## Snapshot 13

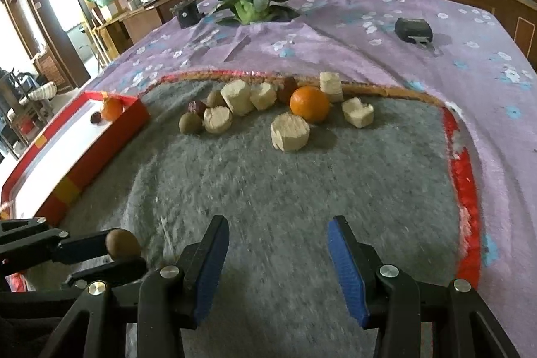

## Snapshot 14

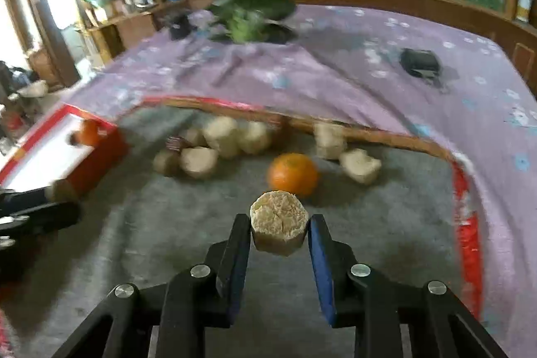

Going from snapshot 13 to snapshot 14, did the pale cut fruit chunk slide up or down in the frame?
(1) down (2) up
(1)
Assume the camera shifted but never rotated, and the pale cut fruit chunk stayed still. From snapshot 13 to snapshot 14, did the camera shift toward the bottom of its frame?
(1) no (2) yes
(1)
